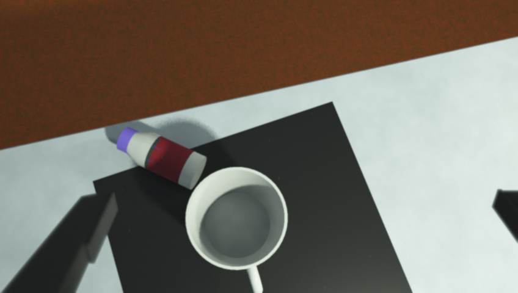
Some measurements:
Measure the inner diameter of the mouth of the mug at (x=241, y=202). Approximately 4 inches
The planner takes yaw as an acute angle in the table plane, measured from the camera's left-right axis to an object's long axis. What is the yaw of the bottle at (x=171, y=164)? Approximately 25 deg
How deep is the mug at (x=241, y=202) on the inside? Approximately 4 inches
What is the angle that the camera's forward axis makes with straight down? Approximately 14 deg
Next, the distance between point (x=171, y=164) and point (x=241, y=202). Approximately 4 inches
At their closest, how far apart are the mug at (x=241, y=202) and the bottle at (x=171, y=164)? Approximately 1 inch
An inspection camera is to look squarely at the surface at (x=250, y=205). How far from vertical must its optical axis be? Approximately 0 deg
